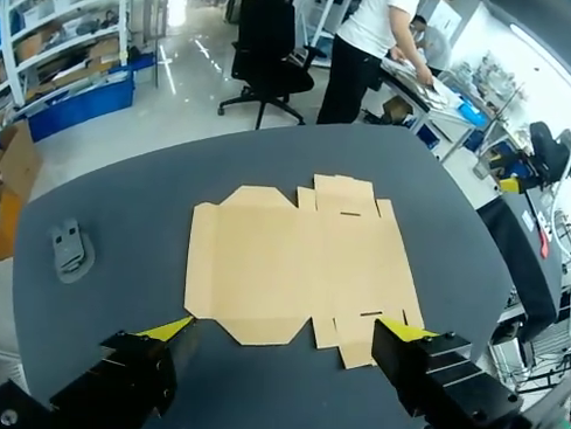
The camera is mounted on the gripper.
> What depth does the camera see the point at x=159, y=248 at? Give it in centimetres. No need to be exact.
Approximately 34 centimetres.
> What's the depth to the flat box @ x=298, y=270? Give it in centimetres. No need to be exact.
The depth is 38 centimetres.
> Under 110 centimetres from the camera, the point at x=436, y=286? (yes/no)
Yes.
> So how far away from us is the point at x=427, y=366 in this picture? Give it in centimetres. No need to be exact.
That's 6 centimetres.
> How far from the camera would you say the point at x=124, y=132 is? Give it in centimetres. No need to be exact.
Roughly 143 centimetres from the viewpoint.
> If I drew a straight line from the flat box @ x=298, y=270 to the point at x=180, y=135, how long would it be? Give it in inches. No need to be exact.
Around 59 inches, point to point.
